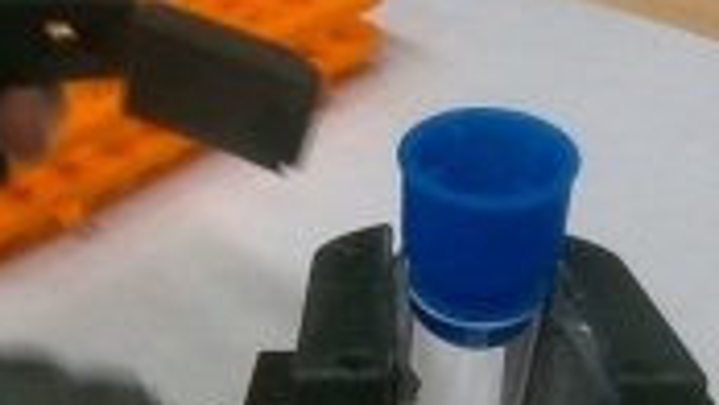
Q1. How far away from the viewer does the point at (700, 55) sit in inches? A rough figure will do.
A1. 18 inches

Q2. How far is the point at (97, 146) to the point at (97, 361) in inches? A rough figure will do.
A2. 4 inches

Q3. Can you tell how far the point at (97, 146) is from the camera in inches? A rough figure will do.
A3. 15 inches

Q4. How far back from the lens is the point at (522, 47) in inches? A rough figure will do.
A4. 19 inches

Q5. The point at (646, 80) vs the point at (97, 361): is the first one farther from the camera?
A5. yes

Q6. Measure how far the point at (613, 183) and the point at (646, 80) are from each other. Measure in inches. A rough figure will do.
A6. 3 inches

